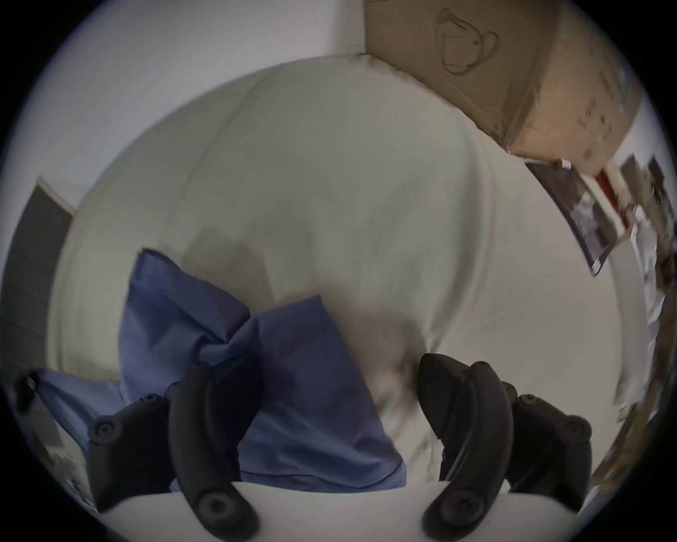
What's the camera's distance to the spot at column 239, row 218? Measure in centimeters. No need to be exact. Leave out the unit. 12
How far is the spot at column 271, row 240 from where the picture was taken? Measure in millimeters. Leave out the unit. 111
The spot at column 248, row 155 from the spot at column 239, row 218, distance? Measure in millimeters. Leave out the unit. 70
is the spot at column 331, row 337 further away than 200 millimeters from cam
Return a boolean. False
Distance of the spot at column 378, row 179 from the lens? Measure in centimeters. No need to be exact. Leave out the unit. 12
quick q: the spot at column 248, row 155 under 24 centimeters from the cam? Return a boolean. True
